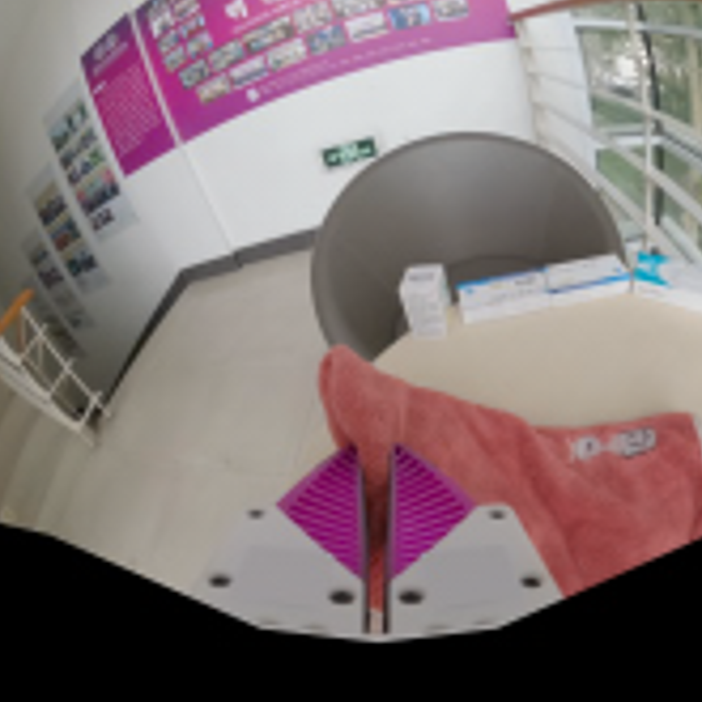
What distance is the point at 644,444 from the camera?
0.213 m

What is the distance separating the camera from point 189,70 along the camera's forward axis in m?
1.680

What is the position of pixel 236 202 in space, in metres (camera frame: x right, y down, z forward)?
(-0.822, -1.015, 2.374)

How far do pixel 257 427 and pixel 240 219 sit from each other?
5.385 feet

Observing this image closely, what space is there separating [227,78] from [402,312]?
1931 mm

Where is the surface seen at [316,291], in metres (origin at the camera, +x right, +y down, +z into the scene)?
(-0.085, -0.145, 0.910)

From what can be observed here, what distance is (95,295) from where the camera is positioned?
334.0 centimetres

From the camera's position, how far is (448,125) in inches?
70.01

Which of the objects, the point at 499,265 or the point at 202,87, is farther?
the point at 202,87

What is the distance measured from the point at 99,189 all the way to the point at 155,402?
2002mm

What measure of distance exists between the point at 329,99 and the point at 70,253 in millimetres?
3151

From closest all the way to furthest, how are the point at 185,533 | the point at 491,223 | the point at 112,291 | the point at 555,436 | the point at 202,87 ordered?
the point at 555,436, the point at 491,223, the point at 185,533, the point at 202,87, the point at 112,291

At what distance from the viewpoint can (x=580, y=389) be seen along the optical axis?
306mm

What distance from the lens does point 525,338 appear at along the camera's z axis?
1.231 feet

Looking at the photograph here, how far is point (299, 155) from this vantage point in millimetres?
2072

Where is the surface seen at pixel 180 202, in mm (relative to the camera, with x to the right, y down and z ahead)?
(-1294, -1062, 2411)

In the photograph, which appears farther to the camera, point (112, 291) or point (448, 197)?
point (112, 291)

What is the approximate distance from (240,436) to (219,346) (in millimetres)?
724

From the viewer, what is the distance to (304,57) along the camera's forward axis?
5.245 feet

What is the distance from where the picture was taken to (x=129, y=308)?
3352 mm

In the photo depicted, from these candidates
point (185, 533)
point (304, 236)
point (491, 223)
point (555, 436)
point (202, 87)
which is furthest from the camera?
point (304, 236)

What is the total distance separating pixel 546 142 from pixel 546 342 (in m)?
1.860
